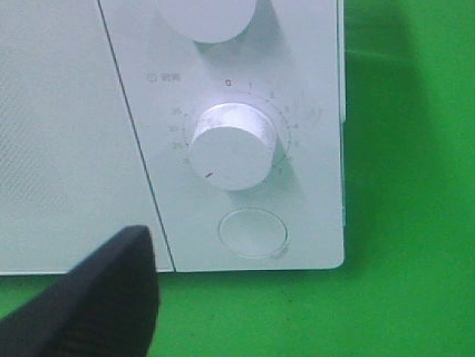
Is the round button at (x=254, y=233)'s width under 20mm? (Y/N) N
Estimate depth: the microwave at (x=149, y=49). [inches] 8.9in
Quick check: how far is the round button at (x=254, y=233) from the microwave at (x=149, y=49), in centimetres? 10.8cm
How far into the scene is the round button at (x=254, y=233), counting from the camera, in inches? 11.0in
